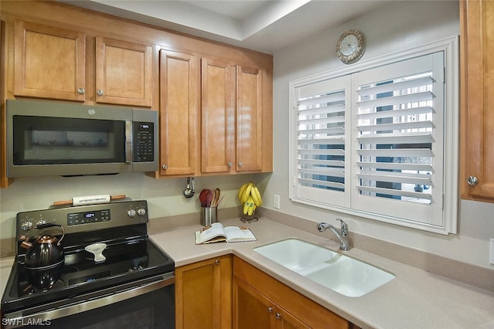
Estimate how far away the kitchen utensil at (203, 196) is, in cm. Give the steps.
Edges: (204, 188), (202, 207)
Actual size ≈ 15.0 cm
Size in the image = √((204 - 202)² + (207 - 188)²) = 19 px
Focal length ≈ 270 px
Distance = focal length · actual size / size in the image = 270 · 15.0 / 19 = 213.2 cm
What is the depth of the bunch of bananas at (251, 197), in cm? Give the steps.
Edges: (249, 182), (249, 216)
Actual size ≈ 29.8 cm
Size in the image = 216 - 182 = 34 px
Distance = focal length · actual size / size in the image = 270 · 29.8 / 34 = 236.6 cm
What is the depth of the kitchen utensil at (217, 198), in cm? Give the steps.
Edges: (217, 187), (216, 206)
Actual size ≈ 15.4 cm
Size in the image = √((217 - 216)² + (206 - 187)²) = 19 px
Distance = focal length · actual size / size in the image = 270 · 15.4 / 19 = 218.8 cm
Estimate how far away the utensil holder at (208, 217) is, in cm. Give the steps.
Edges: (209, 206), (209, 225)
Actual size ≈ 15.5 cm
Size in the image = 225 - 206 = 19 px
Distance = focal length · actual size / size in the image = 270 · 15.5 / 19 = 220.3 cm
